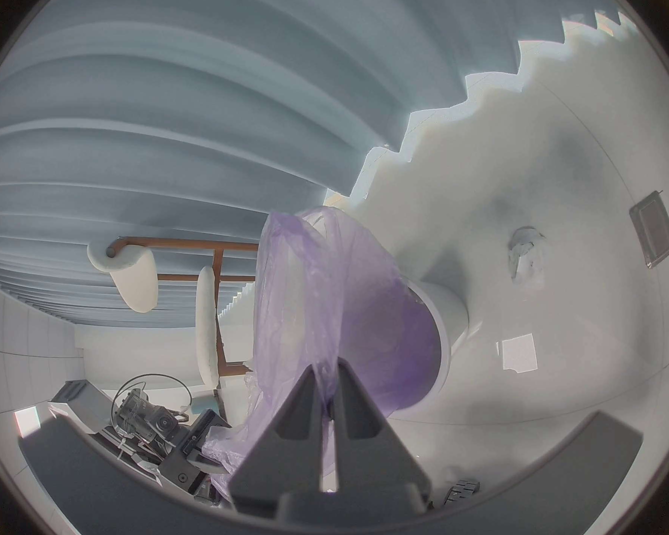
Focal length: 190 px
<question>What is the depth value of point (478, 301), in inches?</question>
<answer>approximately 13.9 in</answer>
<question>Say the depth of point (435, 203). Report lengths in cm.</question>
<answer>approximately 43.7 cm</answer>
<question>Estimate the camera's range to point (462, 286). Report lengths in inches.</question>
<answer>approximately 15.0 in</answer>
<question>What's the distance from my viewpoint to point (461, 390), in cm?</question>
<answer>approximately 35.2 cm</answer>
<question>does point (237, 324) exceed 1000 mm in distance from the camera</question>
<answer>yes</answer>
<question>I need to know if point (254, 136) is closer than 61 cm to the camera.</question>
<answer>yes</answer>
